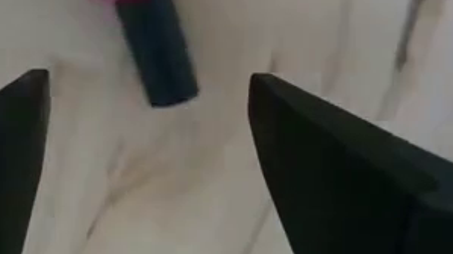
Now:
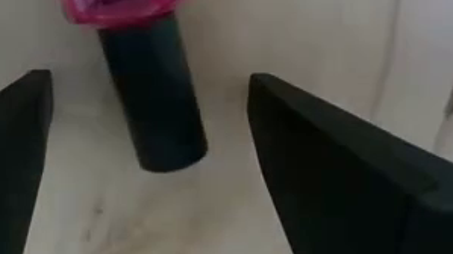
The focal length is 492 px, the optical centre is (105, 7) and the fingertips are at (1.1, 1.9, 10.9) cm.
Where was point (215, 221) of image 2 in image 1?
[212, 150]
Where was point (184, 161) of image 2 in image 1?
[181, 97]
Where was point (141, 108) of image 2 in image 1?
[147, 60]
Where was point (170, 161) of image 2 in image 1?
[171, 97]
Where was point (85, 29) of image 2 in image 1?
[103, 2]
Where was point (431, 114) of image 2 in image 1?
[383, 65]
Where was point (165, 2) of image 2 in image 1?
out of view
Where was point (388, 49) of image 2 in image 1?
[344, 15]
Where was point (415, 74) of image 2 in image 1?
[368, 35]
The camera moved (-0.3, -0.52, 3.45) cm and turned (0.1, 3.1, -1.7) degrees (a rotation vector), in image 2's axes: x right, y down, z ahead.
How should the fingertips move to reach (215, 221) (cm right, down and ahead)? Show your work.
In image 1: (212, 150)
Lens distortion: small
Corrected for the turn = (212, 150) rotated by (-0.1, -3.1, 1.7) degrees = (180, 152)
Shift in y = 152 - 221 = -69 px
Pixels from centre = 152 - 7 = 145 px
Depth = (focal length · move down - pixels from centre · move ahead) / shift = (492 · (-0.52) - 145 · 3.45) / (-69) = (-255.84 - 500.25) / (-69) = -756.09 / (-69) = 11.0 cm
Right of the camera = (x - centre x) · depth / focal length = (215 - 105) · 11.0 / 492 = 2.5 cm
Down from the camera = (y - centre y) · depth / focal length = (221 - 7) · 11.0 / 492 = 4.8 cm
From the fingertips = (right, down, depth) - fingertips = (2.5, 4.8, 11.0) - (1.1, 1.9, 10.9) = (1.4, 2.9, 0.1) cm
Between the fingers? no
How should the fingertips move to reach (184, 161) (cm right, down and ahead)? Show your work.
In image 1: (181, 97)
Lens distortion: small
Corrected for the turn = (181, 97) rotated by (-0.1, -3.1, 1.7) degrees = (151, 99)
Shift in y = 99 - 161 = -62 px
Pixels from centre = 99 - 7 = 92 px
Depth = (focal length · move down - pixels from centre · move ahead) / shift = (492 · (-0.52) - 92 · 3.45) / (-62) = (-255.84 - 317.4) / (-62) = -573.24 / (-62) = 9.2 cm
Right of the camera = (x - centre x) · depth / focal length = (184 - 105) · 9.2 / 492 = 1.5 cm
Down from the camera = (y - centre y) · depth / focal length = (161 - 7) · 9.2 / 492 = 2.9 cm
From the fingertips = (right, down, depth) - fingertips = (1.5, 2.9, 9.2) - (1.1, 1.9, 10.9) = (0.4, 1.0, -1.7) cm
Between the fingers? yes
